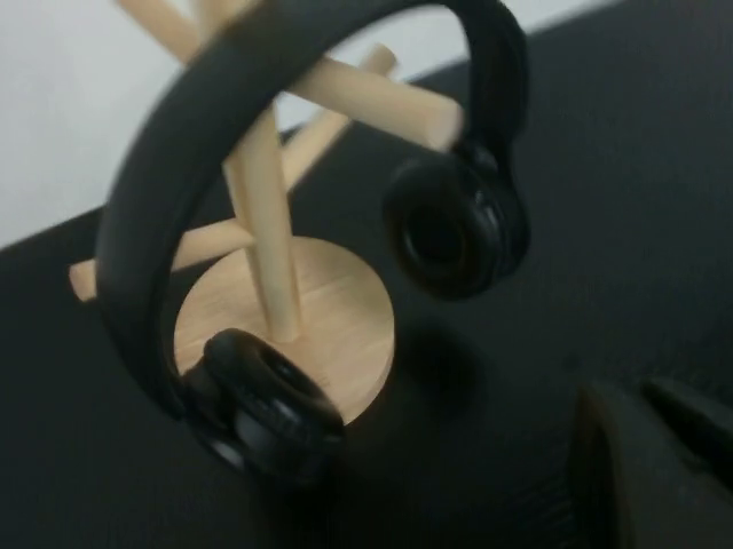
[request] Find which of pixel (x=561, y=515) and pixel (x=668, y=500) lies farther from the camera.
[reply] pixel (x=561, y=515)
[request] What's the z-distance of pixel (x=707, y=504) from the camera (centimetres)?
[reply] 7.4 centimeters
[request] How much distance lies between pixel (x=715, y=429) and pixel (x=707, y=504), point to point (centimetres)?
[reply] 2.3 centimeters
